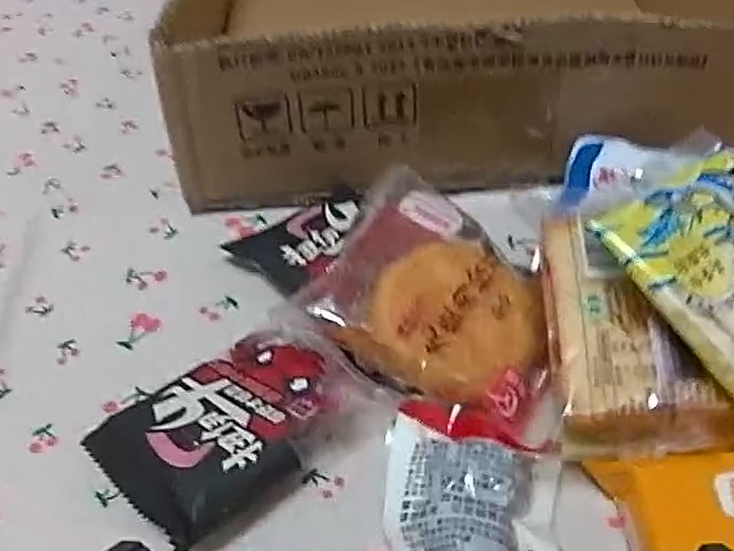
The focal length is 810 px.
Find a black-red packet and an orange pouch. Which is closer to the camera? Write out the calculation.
Black-red packet: pixel (218, 440), depth ≈ 23.0 cm
Orange pouch: pixel (682, 503), depth ≈ 20.7 cm
Compare the depths: 20.7 < 23.0
Answer: orange pouch
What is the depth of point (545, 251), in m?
0.254
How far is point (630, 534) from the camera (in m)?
0.217
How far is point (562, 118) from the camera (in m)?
0.315
